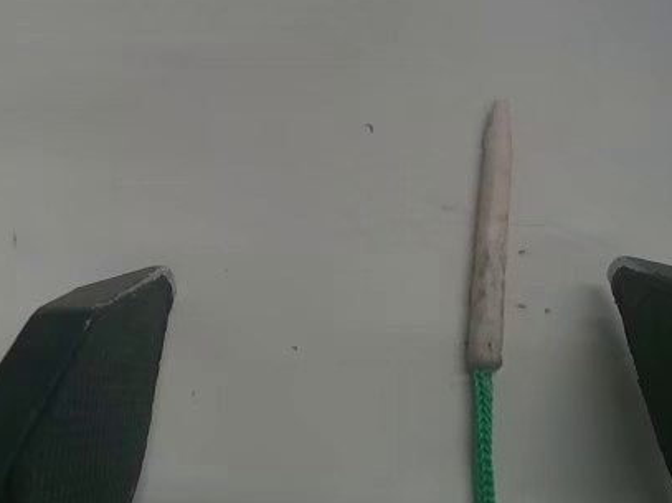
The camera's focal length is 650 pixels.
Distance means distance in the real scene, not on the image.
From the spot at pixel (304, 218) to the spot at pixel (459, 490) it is 49 mm.
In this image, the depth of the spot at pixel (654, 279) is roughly 86 mm.
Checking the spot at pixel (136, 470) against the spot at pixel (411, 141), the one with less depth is the spot at pixel (136, 470).
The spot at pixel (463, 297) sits 105 mm from the camera.
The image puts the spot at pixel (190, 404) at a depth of 97 mm.
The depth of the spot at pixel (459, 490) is 92 mm.
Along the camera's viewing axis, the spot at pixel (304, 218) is 111 mm out.
